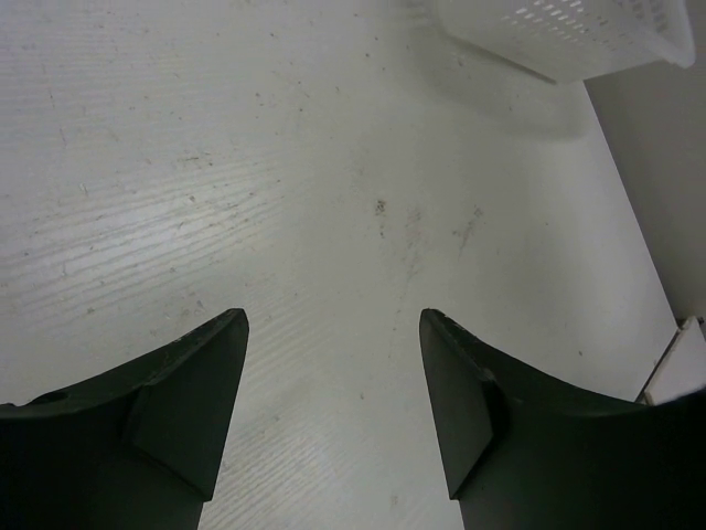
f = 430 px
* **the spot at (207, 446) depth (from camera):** 11.2 cm
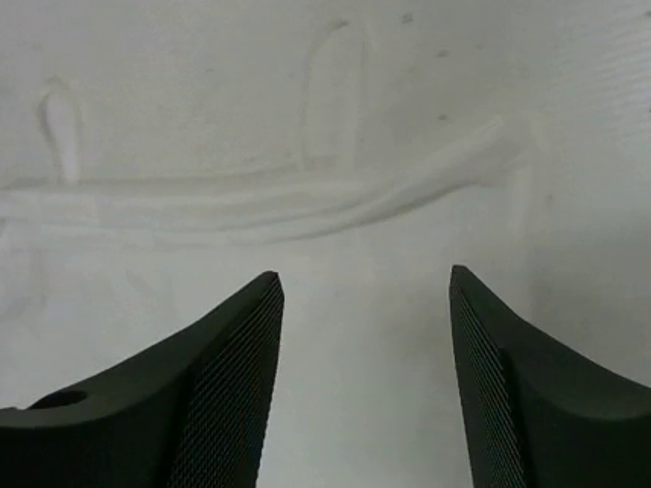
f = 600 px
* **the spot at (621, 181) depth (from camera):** 17.7 cm
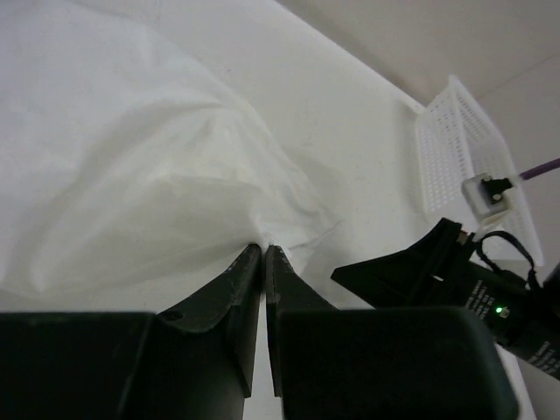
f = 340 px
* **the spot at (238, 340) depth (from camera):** 8.7 cm
